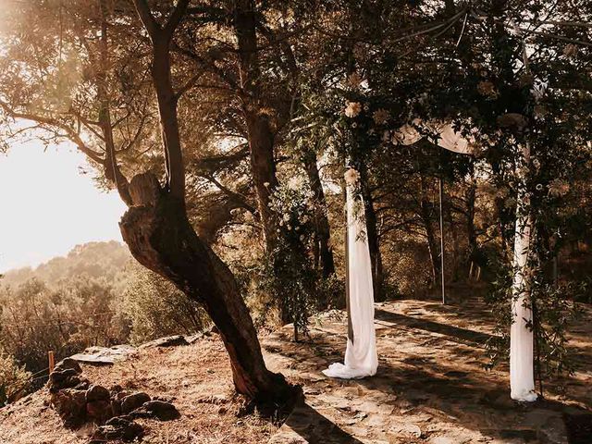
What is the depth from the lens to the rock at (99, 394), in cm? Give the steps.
Opposite edges: (85, 393), (110, 393)
Real size across the line of sight ≈ 29.7 cm
Size in the image = 110 - 85 = 25 px
Focal length ≈ 520 px
Depth = focal length * real size / size in the image = 520 * 29.7 / 25 = 617.8 cm
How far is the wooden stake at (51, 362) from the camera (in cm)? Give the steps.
Opposite edges: (50, 350), (51, 371)
Real size across the line of sight ≈ 39.8 cm
Size in the image = sqrt((51 - 50)^2 + (371 - 350)^2) = 21 px
Depth = focal length * real size / size in the image = 520 * 39.8 / 21 = 985.5 cm
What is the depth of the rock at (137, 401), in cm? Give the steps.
Opposite edges: (121, 412), (149, 395)
Real size across the line of sight ≈ 38.4 cm
Size in the image = sqrt((149 - 121)^2 + (412 - 395)^2) = 33 px
Depth = focal length * real size / size in the image = 520 * 38.4 / 33 = 605.1 cm
